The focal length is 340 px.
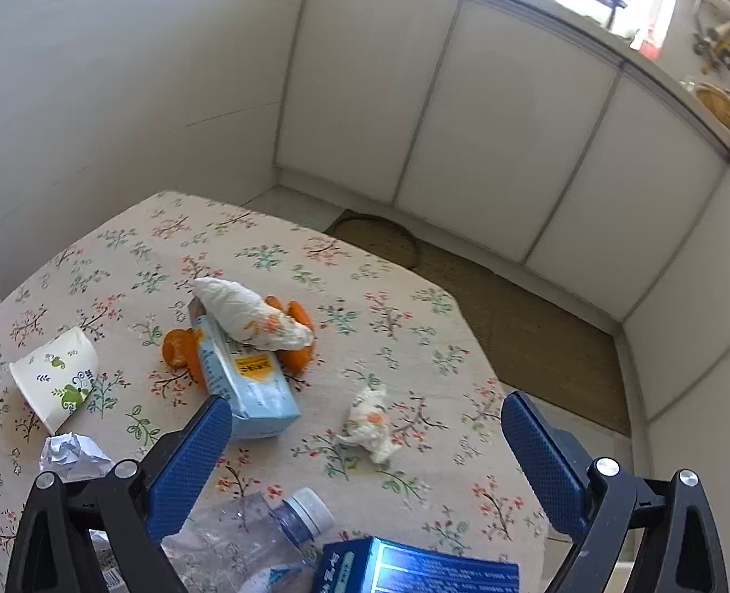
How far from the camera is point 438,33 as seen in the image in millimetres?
593

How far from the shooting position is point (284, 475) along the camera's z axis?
8.31 inches

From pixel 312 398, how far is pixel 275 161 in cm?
90.0

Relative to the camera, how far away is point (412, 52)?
0.642 m

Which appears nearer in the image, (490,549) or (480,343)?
(490,549)

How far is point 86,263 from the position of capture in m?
0.291

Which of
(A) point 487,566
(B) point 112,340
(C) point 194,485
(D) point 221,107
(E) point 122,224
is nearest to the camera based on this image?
(C) point 194,485

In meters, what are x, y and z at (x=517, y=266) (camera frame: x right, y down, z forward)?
(0.439, -0.089, 0.899)

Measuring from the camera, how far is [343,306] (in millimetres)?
333

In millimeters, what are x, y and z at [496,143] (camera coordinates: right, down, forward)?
(319, -373, 710)

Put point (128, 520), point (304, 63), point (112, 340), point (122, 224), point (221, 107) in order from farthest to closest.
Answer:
point (304, 63)
point (221, 107)
point (122, 224)
point (112, 340)
point (128, 520)

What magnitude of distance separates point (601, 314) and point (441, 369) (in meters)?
0.851

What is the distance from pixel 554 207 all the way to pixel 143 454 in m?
0.920

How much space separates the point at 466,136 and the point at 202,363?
76.7 centimetres

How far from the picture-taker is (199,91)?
0.542 meters

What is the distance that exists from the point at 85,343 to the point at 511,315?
890 millimetres

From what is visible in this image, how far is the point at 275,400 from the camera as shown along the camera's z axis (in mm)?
218

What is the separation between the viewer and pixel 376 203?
0.953 m

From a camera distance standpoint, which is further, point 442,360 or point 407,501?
point 442,360

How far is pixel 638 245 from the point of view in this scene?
682 millimetres

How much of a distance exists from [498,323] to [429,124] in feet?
1.731

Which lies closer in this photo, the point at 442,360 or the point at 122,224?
the point at 442,360

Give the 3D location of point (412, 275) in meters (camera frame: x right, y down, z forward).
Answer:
(0.057, -0.026, 0.405)
